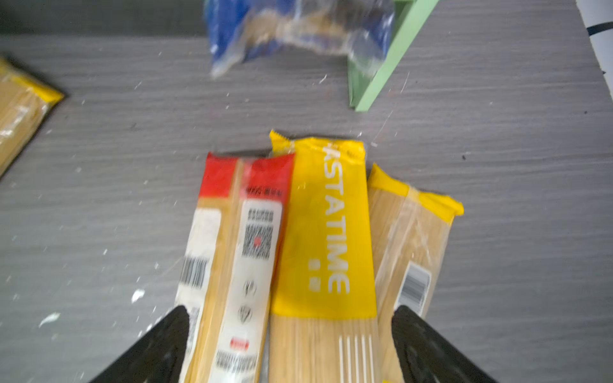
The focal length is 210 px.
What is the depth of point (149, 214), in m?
0.206
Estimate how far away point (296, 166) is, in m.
0.189
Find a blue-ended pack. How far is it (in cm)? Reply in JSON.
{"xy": [252, 27], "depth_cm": 8.0}
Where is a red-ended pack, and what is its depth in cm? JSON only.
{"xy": [235, 234], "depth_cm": 16.9}
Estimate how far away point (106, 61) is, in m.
0.237
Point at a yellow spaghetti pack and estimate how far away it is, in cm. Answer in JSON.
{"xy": [324, 333], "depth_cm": 14.7}
